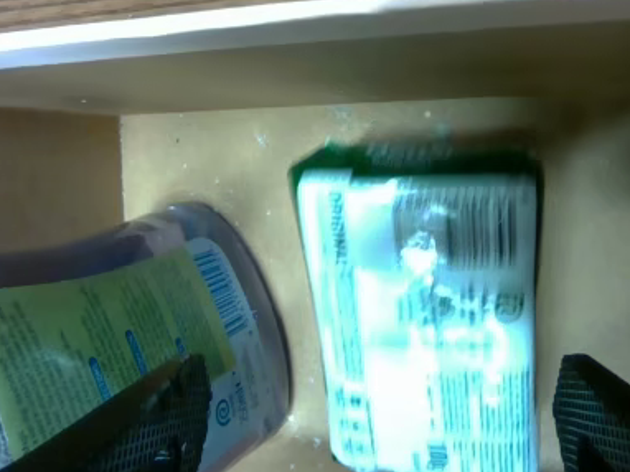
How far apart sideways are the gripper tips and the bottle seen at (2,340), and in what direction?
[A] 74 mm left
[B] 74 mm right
A
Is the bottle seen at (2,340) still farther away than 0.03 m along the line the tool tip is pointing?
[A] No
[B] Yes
A
